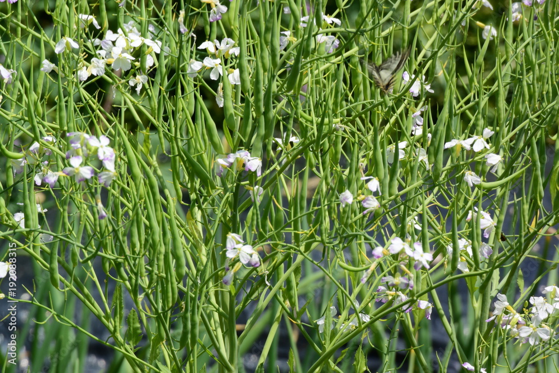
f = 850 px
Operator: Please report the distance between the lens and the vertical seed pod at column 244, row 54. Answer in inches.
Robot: 21.2 in
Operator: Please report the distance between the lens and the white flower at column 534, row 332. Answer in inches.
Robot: 25.3 in
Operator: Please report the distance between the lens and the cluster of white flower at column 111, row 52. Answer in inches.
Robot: 24.0 in
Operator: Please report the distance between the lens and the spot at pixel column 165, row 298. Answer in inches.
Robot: 22.2 in
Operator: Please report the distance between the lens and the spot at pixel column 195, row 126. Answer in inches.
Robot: 24.3 in
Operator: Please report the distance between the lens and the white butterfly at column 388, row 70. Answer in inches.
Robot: 23.6 in
